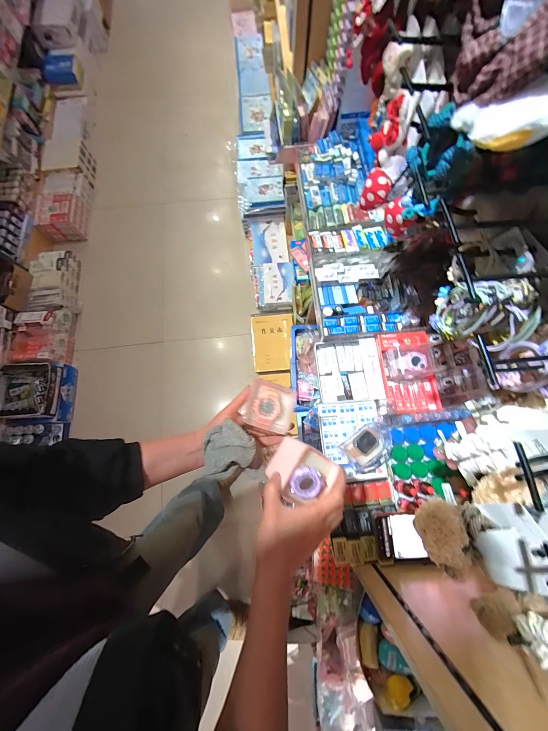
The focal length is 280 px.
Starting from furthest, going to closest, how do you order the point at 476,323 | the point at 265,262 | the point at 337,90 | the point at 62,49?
the point at 62,49 > the point at 265,262 > the point at 337,90 > the point at 476,323

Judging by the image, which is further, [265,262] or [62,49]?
[62,49]

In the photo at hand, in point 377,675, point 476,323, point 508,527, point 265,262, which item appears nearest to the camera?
point 508,527

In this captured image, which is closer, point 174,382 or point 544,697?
point 544,697

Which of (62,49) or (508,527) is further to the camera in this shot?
(62,49)

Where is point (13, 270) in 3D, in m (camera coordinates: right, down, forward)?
(-1.149, -0.418, 1.223)

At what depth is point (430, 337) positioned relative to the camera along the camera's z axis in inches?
24.55

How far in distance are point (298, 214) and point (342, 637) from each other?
50.81 inches

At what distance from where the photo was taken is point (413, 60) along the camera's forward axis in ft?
1.23

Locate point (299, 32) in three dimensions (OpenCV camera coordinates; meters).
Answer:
(0.066, -0.852, 0.708)

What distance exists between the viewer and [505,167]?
0.31m

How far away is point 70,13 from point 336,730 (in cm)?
333.8

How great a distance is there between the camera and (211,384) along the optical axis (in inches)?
55.47

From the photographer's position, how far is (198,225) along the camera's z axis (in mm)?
1535

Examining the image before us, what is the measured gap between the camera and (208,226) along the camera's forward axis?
1.52 m

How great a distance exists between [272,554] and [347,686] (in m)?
0.84

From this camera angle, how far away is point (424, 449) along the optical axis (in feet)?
1.85

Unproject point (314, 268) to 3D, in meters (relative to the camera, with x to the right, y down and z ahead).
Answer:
(0.096, -0.229, 0.657)

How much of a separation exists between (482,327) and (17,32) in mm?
2417

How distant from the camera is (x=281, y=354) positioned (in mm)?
1201

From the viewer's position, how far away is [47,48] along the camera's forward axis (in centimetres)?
150.9

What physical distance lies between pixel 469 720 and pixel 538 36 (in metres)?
0.48

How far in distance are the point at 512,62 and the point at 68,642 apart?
461 mm
